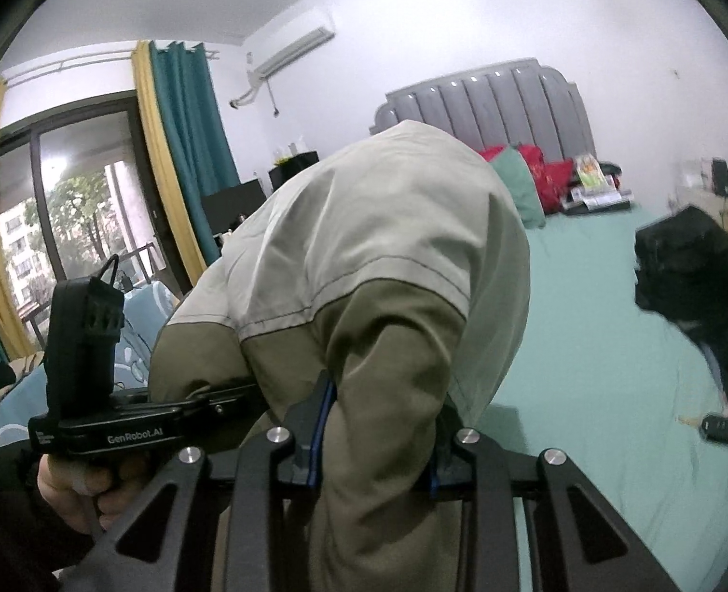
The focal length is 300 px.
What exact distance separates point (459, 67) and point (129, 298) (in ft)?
7.08

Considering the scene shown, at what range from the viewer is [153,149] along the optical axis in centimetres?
139.5

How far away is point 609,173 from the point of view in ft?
3.30

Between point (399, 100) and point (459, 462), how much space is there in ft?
6.86

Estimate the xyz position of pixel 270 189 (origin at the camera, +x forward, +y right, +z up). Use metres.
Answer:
(2.296, -0.780, 0.889)

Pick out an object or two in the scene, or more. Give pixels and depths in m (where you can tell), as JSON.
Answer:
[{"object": "dark black garment", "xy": [693, 277]}, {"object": "mint-green bed sheet", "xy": [602, 345], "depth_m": 0.387}]

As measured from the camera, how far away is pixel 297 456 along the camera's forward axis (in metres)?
0.08

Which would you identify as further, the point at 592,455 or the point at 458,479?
the point at 592,455

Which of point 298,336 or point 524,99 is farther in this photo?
point 524,99

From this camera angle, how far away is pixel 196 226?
1606 millimetres

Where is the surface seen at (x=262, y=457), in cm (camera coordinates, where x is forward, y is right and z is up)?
(7.3, -2.9, -4.6)

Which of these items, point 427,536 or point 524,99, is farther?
point 524,99

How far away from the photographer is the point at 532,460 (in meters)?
0.07

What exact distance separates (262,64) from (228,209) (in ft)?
4.39

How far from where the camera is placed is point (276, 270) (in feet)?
0.43

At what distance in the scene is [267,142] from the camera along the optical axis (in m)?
2.25

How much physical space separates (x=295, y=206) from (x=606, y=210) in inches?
54.79

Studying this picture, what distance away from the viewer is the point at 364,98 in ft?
5.83
